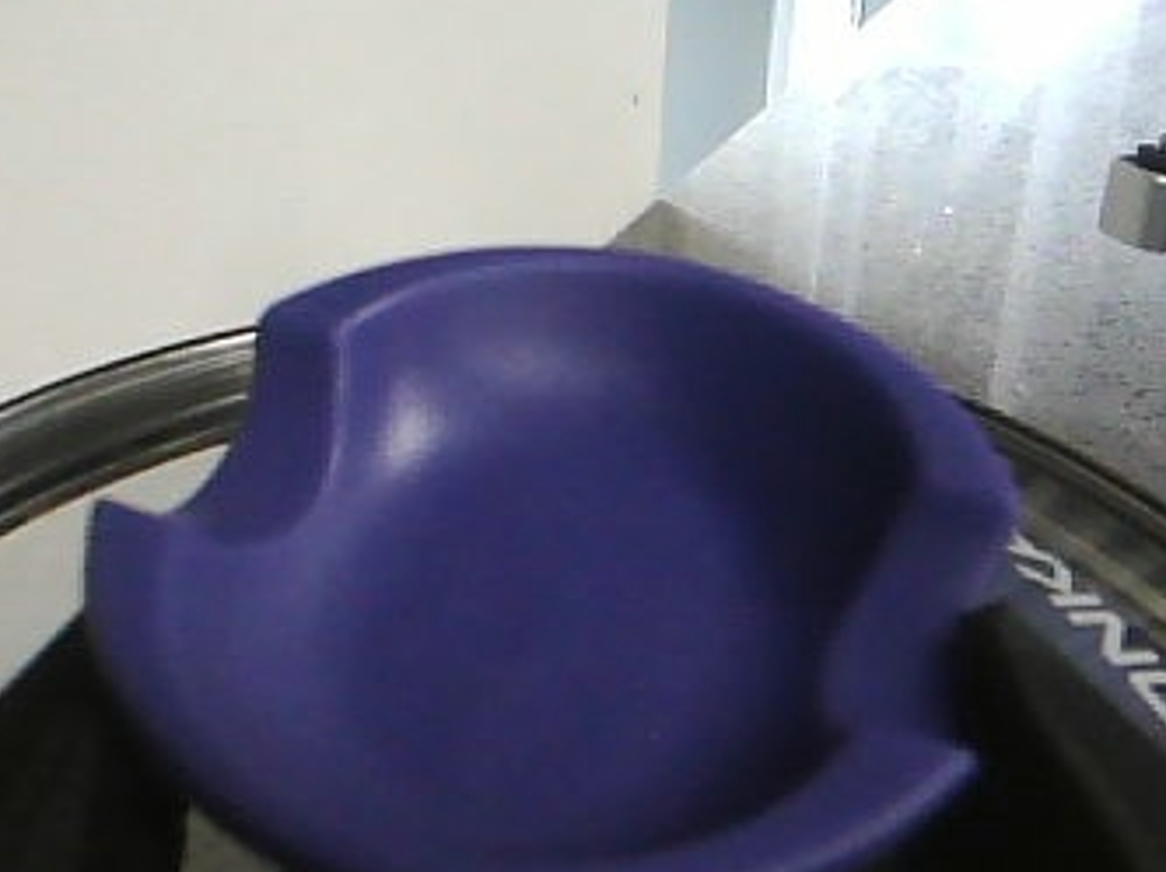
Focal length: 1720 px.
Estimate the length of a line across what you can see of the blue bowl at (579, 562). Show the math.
True span ~ 5.5 cm
Opposite edges: (95, 511), (944, 655)
Span in pixels = sqrt((944 - 95)**2 + (655 - 511)**2) = 861 px
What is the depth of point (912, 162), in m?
0.916
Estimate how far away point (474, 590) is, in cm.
12.1
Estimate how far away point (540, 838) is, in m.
0.104
